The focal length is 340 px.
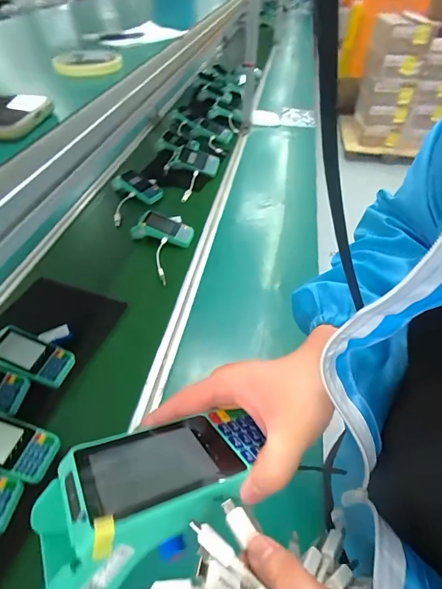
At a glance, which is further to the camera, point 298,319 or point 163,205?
point 163,205

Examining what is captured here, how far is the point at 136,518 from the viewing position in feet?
0.63

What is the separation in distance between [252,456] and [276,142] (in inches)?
59.81

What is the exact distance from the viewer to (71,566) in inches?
7.21

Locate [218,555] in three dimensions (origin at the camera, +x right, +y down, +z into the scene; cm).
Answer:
(-0.1, 13.4, 17.5)

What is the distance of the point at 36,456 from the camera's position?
21.49 inches

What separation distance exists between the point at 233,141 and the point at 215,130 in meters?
0.11

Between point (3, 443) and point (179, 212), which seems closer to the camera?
point (3, 443)

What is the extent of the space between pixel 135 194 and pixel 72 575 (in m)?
1.06

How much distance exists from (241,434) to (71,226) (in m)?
1.06

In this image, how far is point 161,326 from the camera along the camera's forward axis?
0.87 meters

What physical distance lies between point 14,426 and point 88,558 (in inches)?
18.84

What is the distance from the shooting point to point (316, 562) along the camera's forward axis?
0.24 m

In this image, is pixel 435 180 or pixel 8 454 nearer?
pixel 435 180

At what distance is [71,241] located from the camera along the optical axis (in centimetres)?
114.8

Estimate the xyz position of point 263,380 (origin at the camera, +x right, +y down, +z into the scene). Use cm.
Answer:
(3.2, 6.5, 25.7)

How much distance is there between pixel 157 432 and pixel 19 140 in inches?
10.41

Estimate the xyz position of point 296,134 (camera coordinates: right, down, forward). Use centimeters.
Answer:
(35.3, -74.9, 160.6)

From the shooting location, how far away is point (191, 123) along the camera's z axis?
59.32 inches

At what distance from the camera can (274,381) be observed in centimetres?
25.7

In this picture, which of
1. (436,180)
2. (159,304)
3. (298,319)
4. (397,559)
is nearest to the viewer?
(397,559)

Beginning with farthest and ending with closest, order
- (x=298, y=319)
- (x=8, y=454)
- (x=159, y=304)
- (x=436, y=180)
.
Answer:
(x=159, y=304), (x=8, y=454), (x=298, y=319), (x=436, y=180)

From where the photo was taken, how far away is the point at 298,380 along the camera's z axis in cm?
26.0
